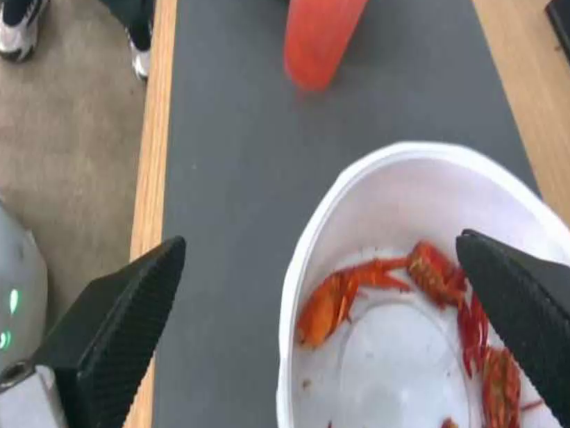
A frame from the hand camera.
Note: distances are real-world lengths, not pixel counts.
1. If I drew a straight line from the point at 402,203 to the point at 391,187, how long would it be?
About 21 mm apart.
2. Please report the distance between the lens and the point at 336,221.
It's roughly 230 mm from the lens.
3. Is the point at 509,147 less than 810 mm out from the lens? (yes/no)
yes
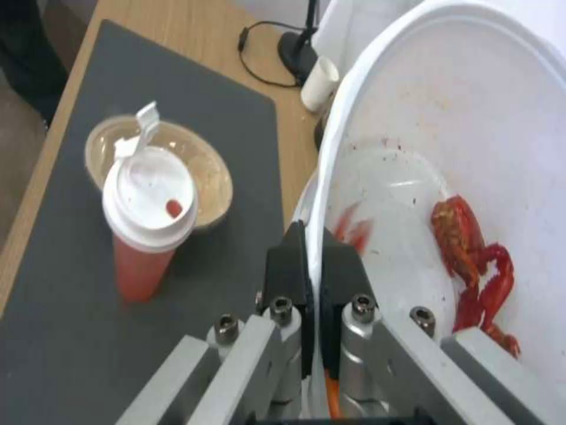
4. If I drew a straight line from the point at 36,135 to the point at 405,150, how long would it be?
About 1501 mm apart.
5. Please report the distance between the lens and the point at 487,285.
It's roughly 200 mm from the lens.
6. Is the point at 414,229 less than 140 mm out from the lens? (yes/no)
no
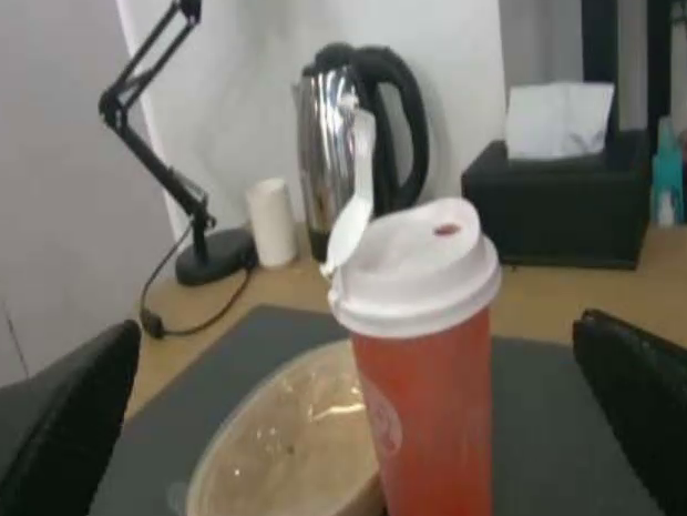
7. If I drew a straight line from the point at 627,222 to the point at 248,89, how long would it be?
About 701 mm apart.
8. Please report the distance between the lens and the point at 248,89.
It's roughly 1056 mm from the lens.
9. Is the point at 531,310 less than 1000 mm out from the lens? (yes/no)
yes
